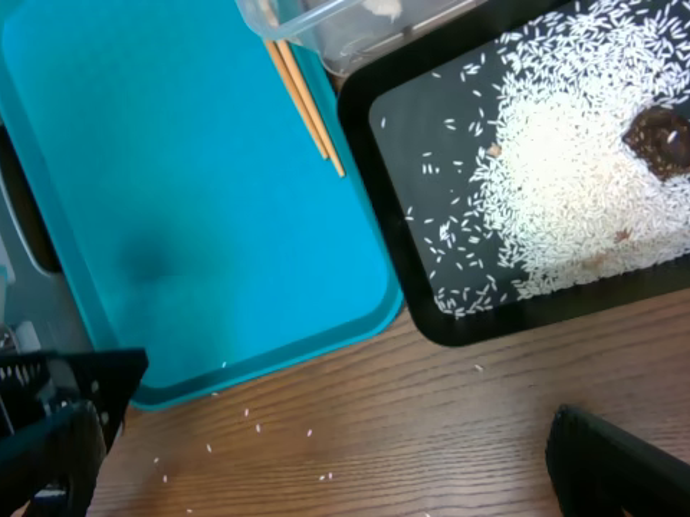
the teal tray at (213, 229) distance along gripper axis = 29cm.
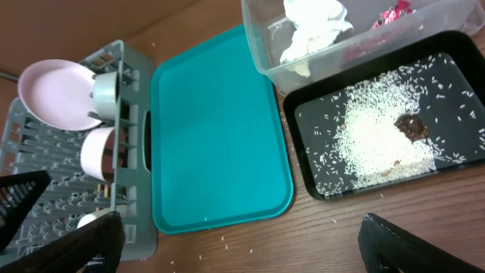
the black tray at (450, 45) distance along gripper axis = 31cm.
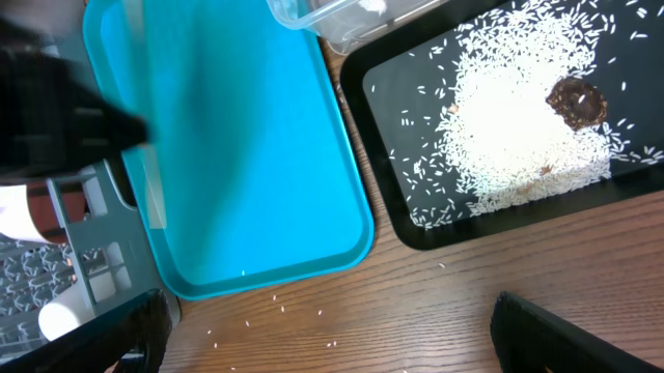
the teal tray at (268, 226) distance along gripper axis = 26cm.
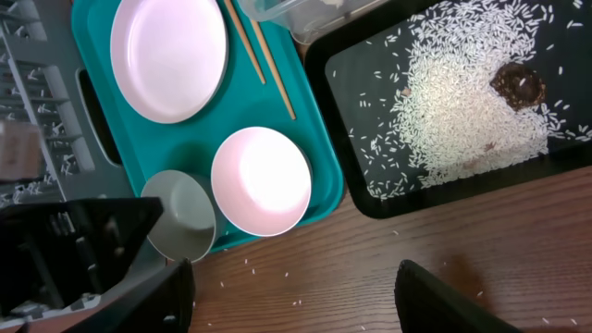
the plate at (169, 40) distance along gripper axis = 35cm.
